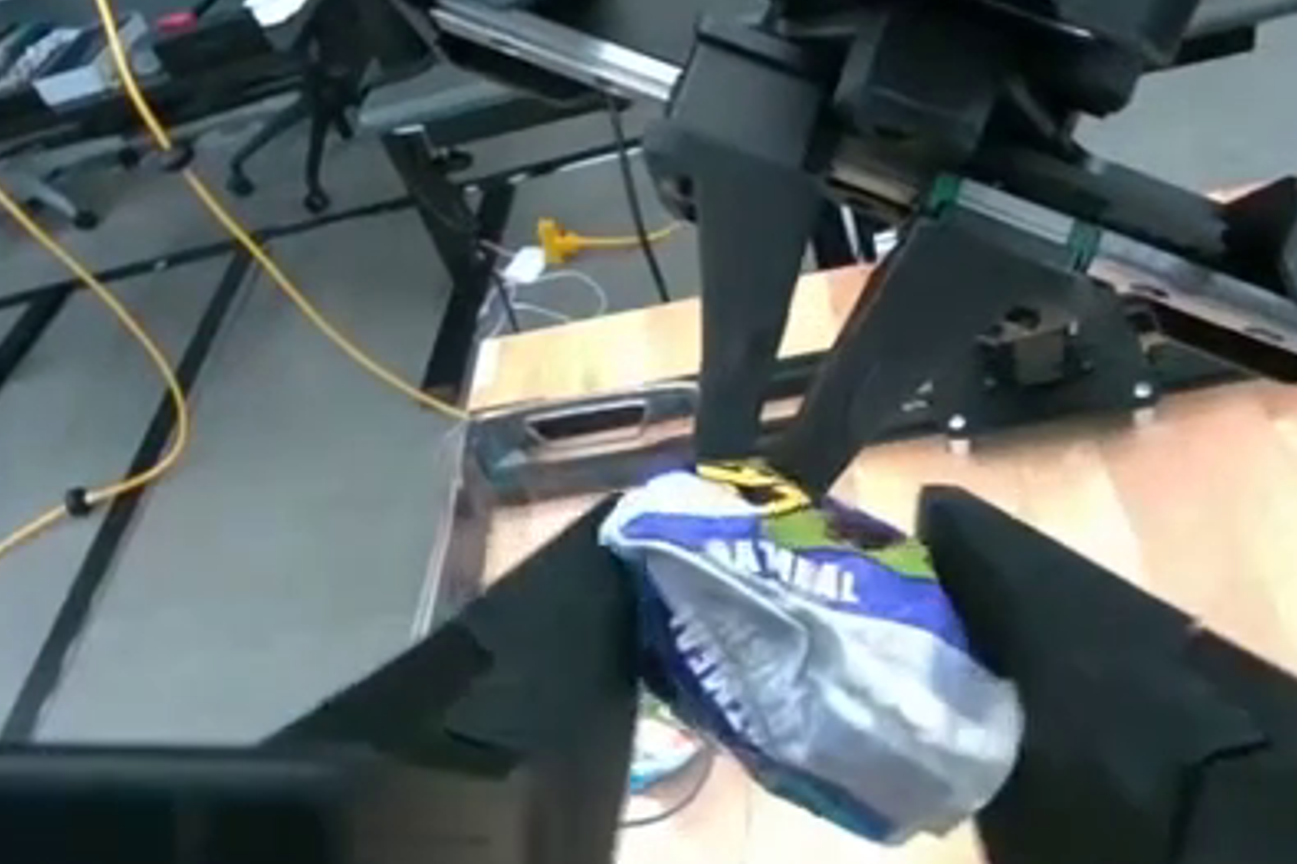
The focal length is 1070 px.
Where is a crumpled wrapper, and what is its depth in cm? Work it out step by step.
Pixel: (727, 629)
Opposite edges: (603, 543), (1015, 753)
Span in pixels = √((1015 − 603)² + (753 − 543)²) = 462 px
True span ≈ 3.7 cm
Distance from the camera = focal length × true span / span in pixels = 1070 × 3.7 / 462 = 8.6 cm
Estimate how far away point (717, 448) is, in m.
0.18
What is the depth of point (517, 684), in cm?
6.7
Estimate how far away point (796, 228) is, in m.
0.17
